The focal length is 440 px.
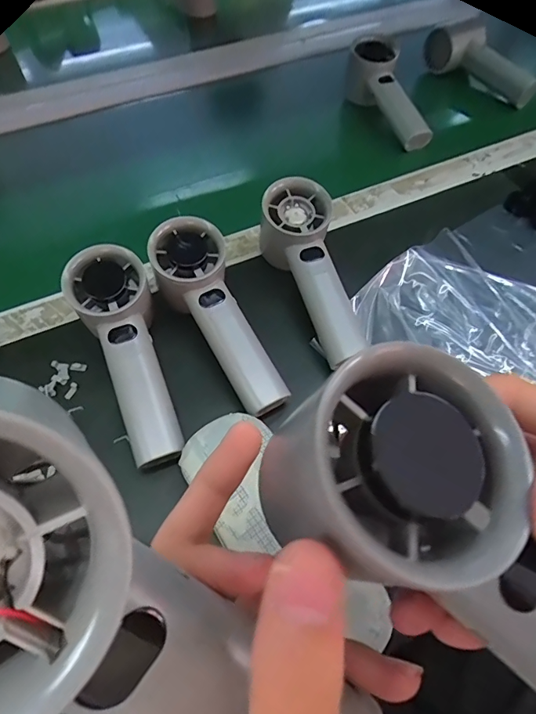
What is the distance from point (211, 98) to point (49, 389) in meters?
1.12

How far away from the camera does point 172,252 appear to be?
325mm

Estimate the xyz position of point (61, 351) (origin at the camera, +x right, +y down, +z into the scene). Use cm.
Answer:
(-16.4, -0.4, 34.6)

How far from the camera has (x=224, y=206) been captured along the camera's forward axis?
115.5cm

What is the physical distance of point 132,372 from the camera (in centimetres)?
30.1

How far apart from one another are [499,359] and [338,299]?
13.3cm

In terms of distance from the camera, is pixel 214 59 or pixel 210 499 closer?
pixel 210 499

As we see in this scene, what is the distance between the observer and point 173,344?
36.5cm

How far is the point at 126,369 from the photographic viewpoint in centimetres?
30.1

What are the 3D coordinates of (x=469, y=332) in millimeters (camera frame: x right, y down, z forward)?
(164, -20, 354)

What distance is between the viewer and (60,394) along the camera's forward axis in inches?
12.77

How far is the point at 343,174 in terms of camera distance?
717mm

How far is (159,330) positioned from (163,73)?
970 mm

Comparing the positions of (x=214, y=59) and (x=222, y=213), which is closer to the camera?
(x=214, y=59)

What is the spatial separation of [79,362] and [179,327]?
0.08 metres

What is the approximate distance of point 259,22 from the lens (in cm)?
111.9

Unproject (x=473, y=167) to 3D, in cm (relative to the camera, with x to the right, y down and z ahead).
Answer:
(21.9, -20.1, 46.4)

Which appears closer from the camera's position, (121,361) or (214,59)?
(121,361)

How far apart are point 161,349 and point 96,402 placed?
68 mm

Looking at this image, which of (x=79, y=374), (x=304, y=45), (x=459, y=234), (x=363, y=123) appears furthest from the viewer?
(x=304, y=45)

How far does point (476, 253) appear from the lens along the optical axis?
39.1cm

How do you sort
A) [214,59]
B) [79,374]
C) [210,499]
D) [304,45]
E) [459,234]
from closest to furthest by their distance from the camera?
[210,499], [79,374], [459,234], [304,45], [214,59]

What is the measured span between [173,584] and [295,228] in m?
0.30
